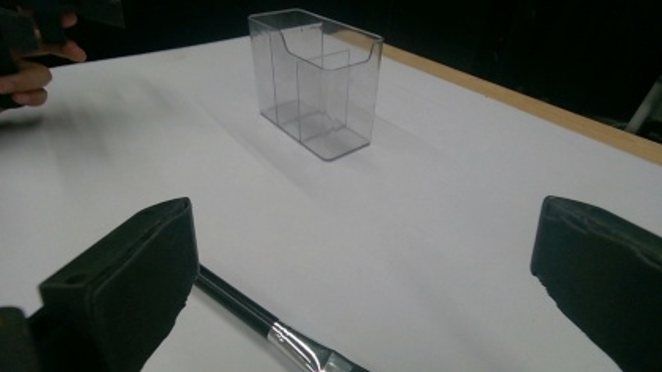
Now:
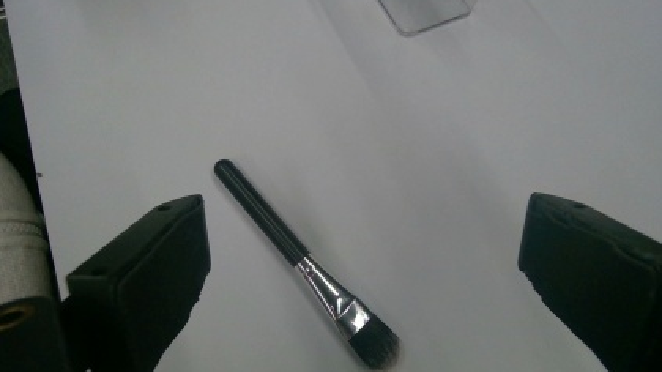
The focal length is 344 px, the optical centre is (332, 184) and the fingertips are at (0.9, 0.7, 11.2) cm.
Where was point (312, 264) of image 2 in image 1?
[284, 327]
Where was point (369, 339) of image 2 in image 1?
out of view
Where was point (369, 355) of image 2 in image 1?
out of view
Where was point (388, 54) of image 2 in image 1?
[317, 173]
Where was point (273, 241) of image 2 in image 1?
[240, 317]
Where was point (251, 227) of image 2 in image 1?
[216, 313]
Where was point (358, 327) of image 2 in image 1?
out of view
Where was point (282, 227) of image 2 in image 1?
[248, 300]
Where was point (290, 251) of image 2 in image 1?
[260, 320]
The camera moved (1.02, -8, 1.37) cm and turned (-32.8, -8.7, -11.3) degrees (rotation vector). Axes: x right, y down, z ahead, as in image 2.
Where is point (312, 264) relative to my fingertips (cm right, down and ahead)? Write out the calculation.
Same point in image 1: (284, 327)
Lens distortion: small
With the camera's turn undone = (284, 327) rotated by (32.8, 8.7, 11.3) degrees = (333, 116)
Disparity in y = 116 − 264 = -148 px
Pixels from centre = 116 − 184 = -68 px
Depth = (focal length × move down − pixels from centre × move ahead) / disparity = (344 × (-8) − (-68) × 1.37) / (-148) = (-2752 − (-93.16)) / (-148) = -2658.84 / (-148) = 18.0 cm
Right of the camera = (x − centre x) × depth / focal length = (312 − 332) × 18.0 / 344 = -1.0 cm
Down from the camera = (y − centre y) × depth / focal length = (264 − 184) × 18.0 / 344 = 4.2 cm
Offset = (right, down, depth) − fingertips = (-1.0, 4.2, 18.0) − (0.9, 0.7, 11.2) = (-1.9, 3.5, 6.8) cm
Between the fingers? no
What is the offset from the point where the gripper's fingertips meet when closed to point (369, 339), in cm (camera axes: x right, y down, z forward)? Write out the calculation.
Same point in image 1: out of view, so can't triangulate
Depth by eye ≈ 17.2 cm
Right of the camera = (x − centre x) × depth / focal length = (369 − 332) × 17.2 / 344 = 1.8 cm
Down from the camera = (y − centre y) × depth / focal length = (339 − 184) × 17.2 / 344 = 7.8 cm
Offset = (right, down, depth) − fingertips = (1.8, 7.8, 17.2) − (0.9, 0.7, 11.2) = (0.9, 7.1, 6.0) cm
Between the fingers? no
